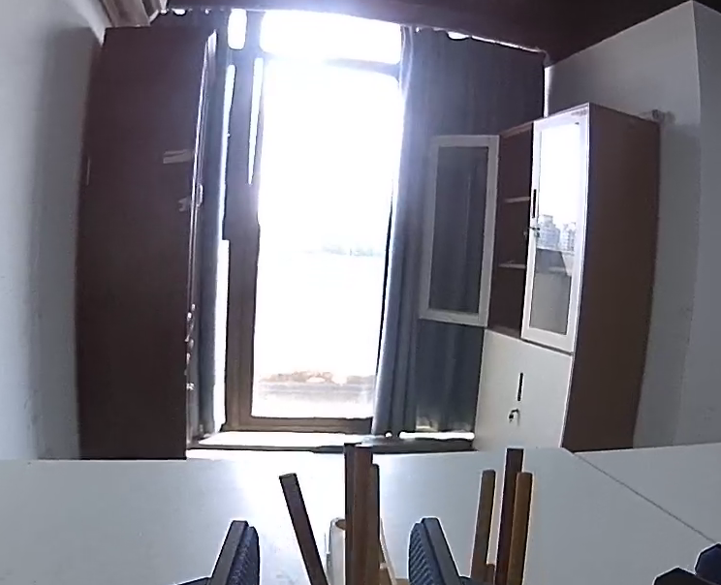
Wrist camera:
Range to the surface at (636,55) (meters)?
2.47

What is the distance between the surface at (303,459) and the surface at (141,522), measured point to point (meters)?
0.33

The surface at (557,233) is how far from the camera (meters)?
2.51

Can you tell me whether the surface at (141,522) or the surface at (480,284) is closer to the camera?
surface at (141,522)

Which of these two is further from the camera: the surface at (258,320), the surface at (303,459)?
surface at (258,320)

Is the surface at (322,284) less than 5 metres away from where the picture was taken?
Yep.

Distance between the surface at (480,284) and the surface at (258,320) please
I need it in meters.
1.24

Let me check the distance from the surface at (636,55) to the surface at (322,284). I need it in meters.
2.07

